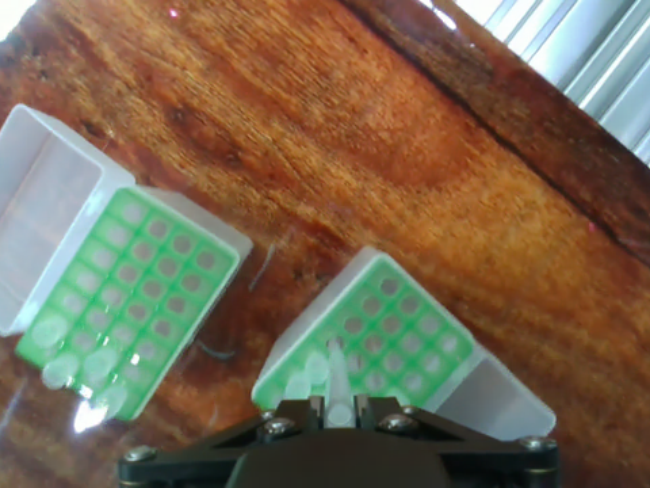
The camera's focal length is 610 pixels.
In camera coordinates, the spot at (260, 204) has a depth of 512 millimeters.
Of the spot at (244, 205) and the spot at (293, 347), the camera is closer to the spot at (293, 347).
The z-distance from the camera to the spot at (392, 302) is 386 millimeters.
From where the picture was taken, the spot at (517, 232) is about 515 millimeters away.
The spot at (576, 304) appears at a camera distance of 520 millimeters.
